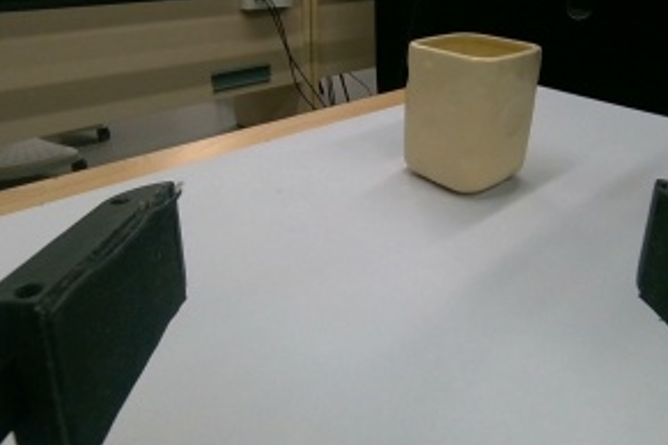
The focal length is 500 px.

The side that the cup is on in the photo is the right.
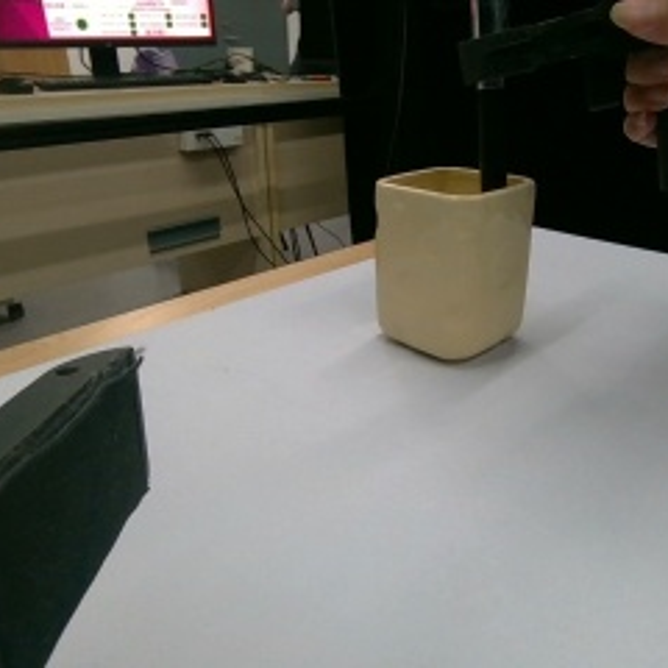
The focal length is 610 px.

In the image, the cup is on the right.
